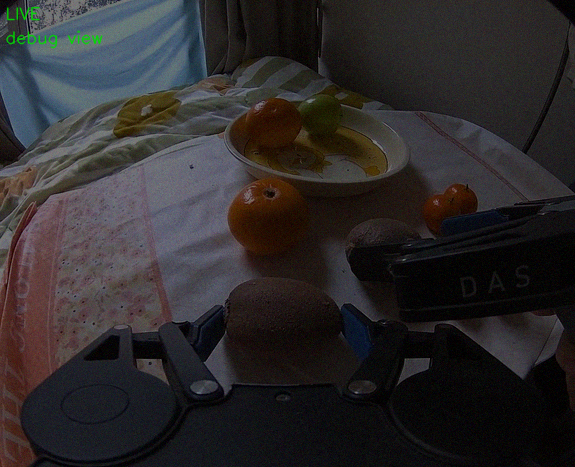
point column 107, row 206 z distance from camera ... 242 mm.
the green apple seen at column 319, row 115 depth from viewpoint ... 282 mm.
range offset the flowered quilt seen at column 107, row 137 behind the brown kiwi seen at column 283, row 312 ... 575 mm.
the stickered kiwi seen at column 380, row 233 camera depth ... 165 mm.
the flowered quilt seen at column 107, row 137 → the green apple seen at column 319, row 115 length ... 792 mm.
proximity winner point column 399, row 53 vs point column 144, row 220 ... Point column 144, row 220.
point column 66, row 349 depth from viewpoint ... 142 mm.
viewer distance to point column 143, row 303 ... 173 mm.
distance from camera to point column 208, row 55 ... 1027 mm.
